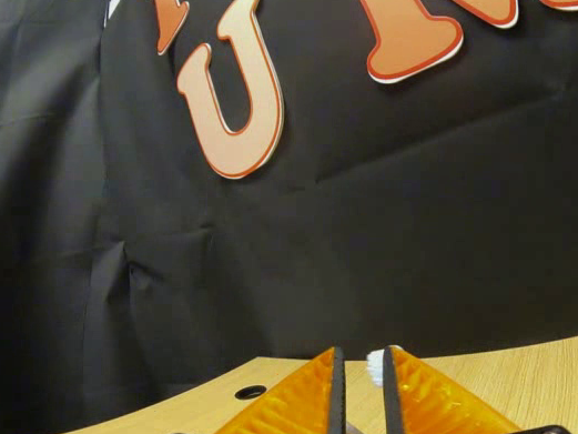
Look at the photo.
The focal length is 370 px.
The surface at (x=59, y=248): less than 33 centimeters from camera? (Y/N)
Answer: N
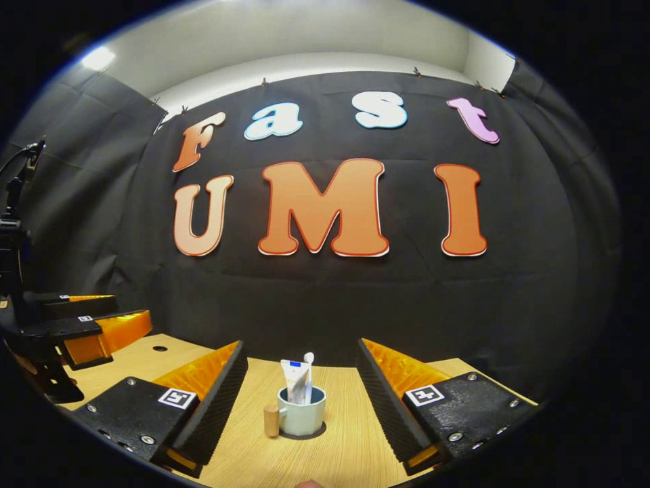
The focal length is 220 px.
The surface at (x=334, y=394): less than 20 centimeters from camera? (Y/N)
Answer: N
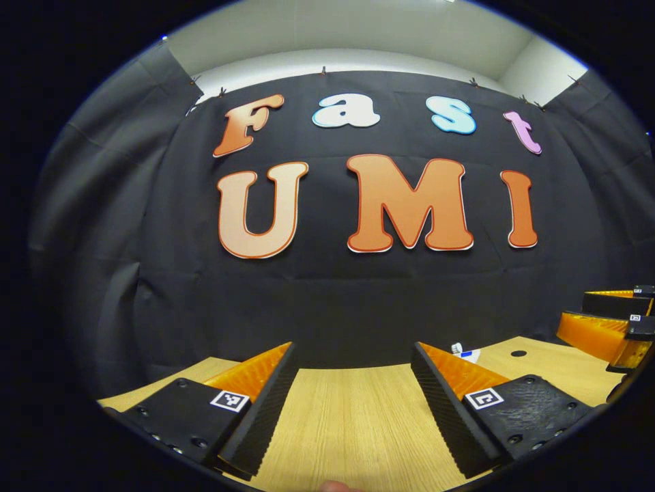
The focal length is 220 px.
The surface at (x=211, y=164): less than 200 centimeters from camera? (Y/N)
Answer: Y
